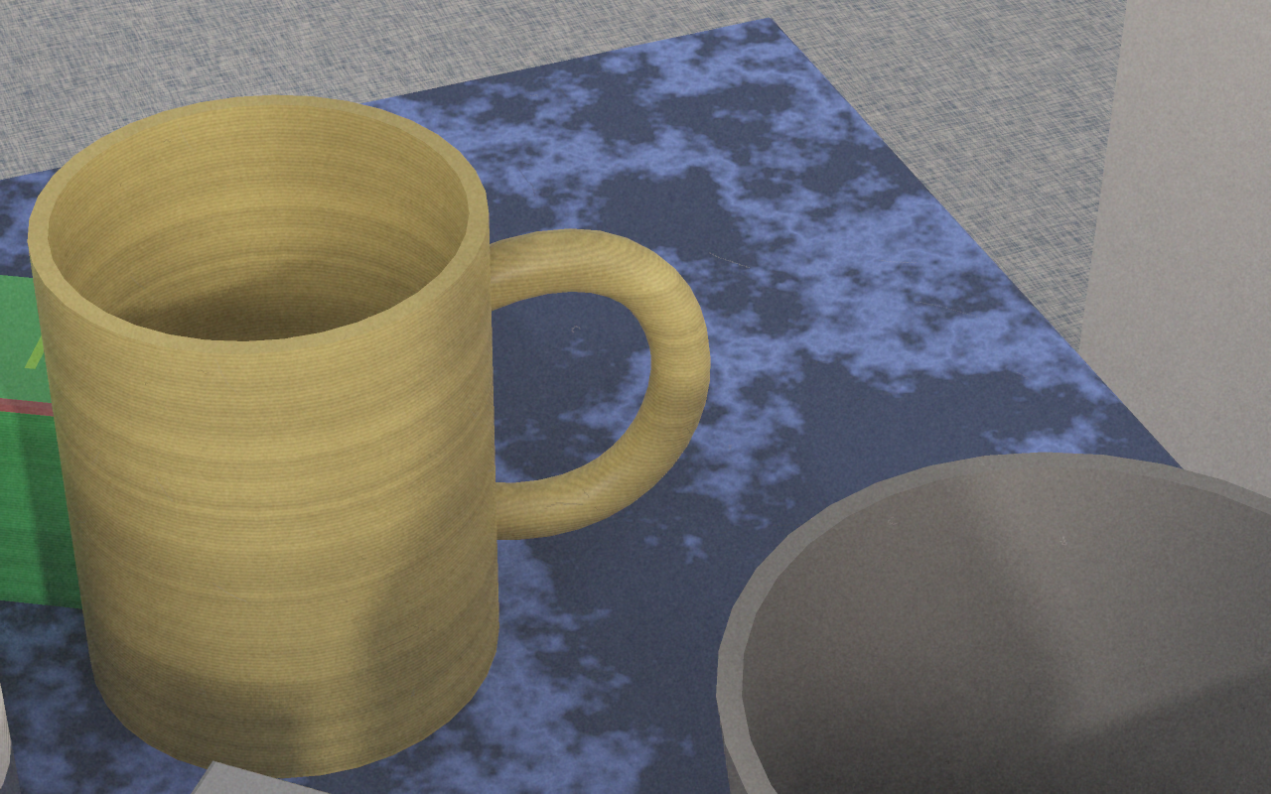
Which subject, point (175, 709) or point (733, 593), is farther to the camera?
point (733, 593)

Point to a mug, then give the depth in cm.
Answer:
(315, 461), 40.9 cm

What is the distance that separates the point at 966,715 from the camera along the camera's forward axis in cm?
37.5

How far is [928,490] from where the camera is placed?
355 millimetres

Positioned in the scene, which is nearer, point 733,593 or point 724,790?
point 724,790

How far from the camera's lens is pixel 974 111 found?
191.4 cm

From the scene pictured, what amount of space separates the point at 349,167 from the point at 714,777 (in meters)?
0.116

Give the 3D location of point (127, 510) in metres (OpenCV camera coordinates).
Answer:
(-0.077, 0.017, 0.421)

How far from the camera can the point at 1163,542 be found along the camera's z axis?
36.0cm

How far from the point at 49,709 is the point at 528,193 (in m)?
0.172

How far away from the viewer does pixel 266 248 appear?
0.464 meters

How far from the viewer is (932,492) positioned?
35.5cm

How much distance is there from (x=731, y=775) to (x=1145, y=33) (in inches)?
43.96

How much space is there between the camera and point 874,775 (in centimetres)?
37.3

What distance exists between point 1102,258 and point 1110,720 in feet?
3.677

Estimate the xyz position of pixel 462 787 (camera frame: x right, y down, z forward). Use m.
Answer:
(-0.028, 0.063, 0.447)

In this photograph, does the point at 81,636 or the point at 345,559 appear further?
the point at 81,636

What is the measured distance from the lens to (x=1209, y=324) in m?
1.450
